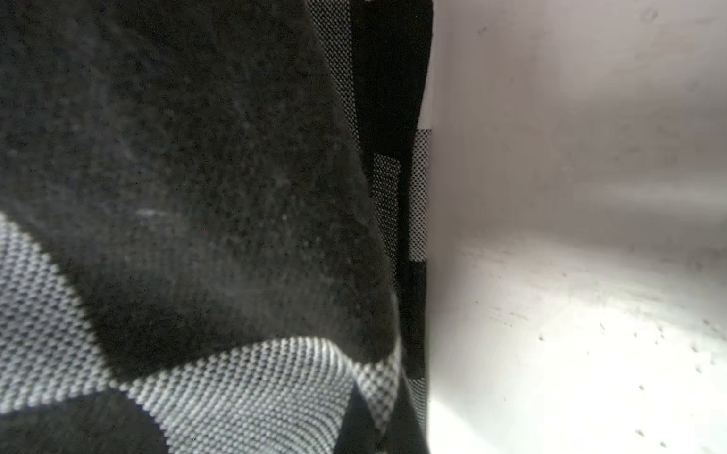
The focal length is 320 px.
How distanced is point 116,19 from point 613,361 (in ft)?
0.539

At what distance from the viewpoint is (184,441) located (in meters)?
0.090

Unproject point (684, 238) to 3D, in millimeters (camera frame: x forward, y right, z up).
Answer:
(91, 97, -3)

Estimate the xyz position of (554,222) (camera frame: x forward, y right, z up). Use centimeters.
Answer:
(12.0, 7.5, 0.2)

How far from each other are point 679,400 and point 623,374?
0.049ft

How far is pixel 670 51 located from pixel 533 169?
50 mm

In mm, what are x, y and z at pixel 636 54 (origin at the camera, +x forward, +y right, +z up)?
(90, 83, 49)

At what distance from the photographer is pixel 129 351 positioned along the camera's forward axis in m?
0.077

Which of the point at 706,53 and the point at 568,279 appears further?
the point at 568,279

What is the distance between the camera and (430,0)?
14.0 centimetres

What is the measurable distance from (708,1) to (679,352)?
0.315ft

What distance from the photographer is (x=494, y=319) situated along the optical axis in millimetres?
153

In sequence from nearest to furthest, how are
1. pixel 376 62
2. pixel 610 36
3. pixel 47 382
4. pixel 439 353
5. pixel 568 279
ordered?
1. pixel 47 382
2. pixel 610 36
3. pixel 568 279
4. pixel 376 62
5. pixel 439 353

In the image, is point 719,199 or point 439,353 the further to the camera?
point 439,353

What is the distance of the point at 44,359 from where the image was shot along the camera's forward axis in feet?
0.232

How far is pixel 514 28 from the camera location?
0.116 metres

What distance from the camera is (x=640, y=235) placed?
9.9 centimetres

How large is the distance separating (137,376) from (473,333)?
14.1cm

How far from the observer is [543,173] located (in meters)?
0.119

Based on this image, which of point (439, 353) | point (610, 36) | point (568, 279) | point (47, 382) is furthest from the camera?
point (439, 353)

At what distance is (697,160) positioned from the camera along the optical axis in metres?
0.084

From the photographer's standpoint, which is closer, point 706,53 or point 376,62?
point 706,53
